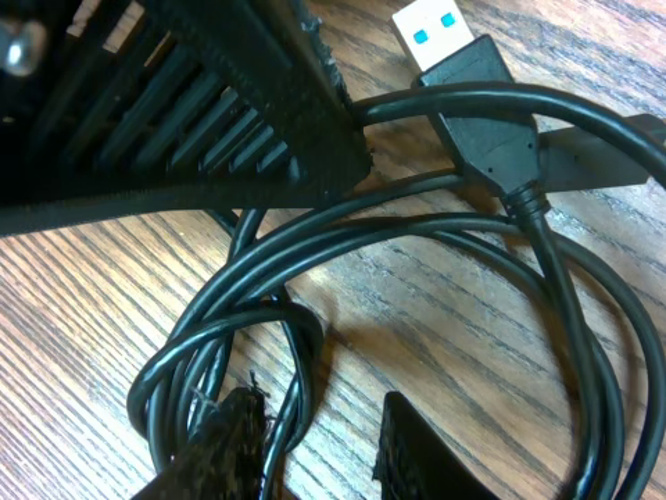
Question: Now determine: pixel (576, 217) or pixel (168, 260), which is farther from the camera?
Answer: Pixel (168, 260).

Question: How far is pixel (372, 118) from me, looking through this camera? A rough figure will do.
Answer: ~8 cm.

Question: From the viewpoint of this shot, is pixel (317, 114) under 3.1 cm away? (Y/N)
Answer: N.

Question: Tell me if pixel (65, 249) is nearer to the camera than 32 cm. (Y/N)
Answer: Y.

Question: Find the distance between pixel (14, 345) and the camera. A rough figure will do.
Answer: ~15 cm.

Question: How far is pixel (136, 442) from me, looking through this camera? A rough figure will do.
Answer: ~14 cm.

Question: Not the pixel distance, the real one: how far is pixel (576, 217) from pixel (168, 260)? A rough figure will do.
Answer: ~11 cm.

